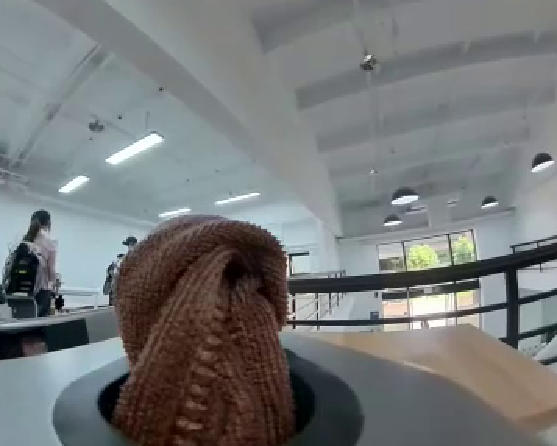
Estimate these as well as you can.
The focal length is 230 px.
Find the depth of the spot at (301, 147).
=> 378.3 cm.
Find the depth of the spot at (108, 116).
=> 321.0 cm.
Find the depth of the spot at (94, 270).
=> 566.7 cm.
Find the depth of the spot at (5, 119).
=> 213.3 cm.
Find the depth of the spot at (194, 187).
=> 674.0 cm.
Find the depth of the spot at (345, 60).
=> 309.1 cm.
